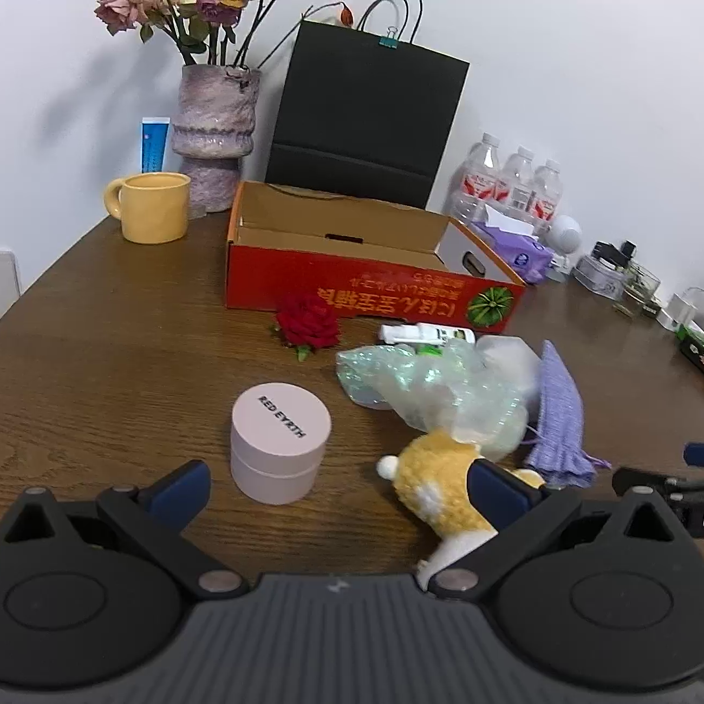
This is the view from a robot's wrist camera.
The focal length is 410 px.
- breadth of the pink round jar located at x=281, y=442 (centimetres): 5.2
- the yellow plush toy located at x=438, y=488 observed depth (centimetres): 21.5
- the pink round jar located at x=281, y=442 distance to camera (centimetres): 20.7
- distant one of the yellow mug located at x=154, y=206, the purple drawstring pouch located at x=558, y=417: yellow mug
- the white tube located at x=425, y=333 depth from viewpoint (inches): 15.0
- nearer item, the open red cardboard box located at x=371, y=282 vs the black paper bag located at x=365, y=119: open red cardboard box
